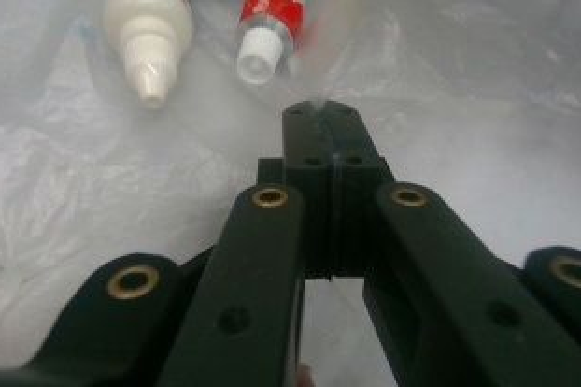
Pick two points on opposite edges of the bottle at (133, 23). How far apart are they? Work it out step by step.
True size ≈ 3.0 cm
Edges: (103, 23), (191, 23)
Size in pixels = 191 - 103 = 88 px
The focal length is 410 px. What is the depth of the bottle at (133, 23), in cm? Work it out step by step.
Distance = focal length * true size / size in pixels = 410 * 3.0 / 88 = 14.0 cm
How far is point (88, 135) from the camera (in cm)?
13.0
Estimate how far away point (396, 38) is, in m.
0.176
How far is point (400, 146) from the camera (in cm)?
14.2
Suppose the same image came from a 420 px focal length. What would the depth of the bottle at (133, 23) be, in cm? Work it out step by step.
Distance = focal length * true size / size in pixels = 420 * 3.0 / 88 = 14.3 cm
